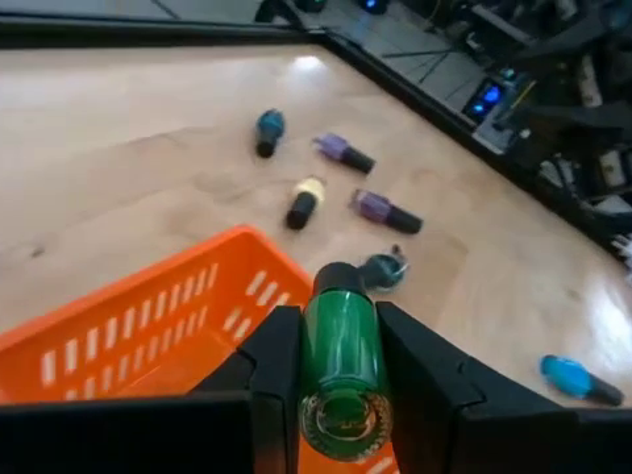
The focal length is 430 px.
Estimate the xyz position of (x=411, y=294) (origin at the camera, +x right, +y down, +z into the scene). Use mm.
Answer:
(69, 41, 311)

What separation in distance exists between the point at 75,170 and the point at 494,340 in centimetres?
30.4

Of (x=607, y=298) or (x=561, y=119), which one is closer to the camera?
(x=561, y=119)

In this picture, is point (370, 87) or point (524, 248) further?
point (370, 87)

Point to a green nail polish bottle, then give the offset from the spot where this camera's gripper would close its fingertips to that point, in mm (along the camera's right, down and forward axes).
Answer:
[340,354], offset (-2, 2, -30)

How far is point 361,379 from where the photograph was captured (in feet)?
0.245

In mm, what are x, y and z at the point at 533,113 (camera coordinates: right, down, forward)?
(166, -94, 330)

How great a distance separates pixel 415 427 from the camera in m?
0.073

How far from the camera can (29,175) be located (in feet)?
0.732

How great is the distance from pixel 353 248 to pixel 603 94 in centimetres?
23.9

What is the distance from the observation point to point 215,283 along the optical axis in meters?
0.182

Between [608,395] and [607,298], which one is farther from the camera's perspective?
[607,298]

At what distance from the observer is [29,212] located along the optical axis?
206 mm

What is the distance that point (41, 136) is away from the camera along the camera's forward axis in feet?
0.814

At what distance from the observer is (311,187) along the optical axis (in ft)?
1.052

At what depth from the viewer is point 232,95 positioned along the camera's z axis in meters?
0.409

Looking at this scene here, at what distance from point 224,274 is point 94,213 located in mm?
96

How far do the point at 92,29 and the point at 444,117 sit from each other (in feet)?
1.583
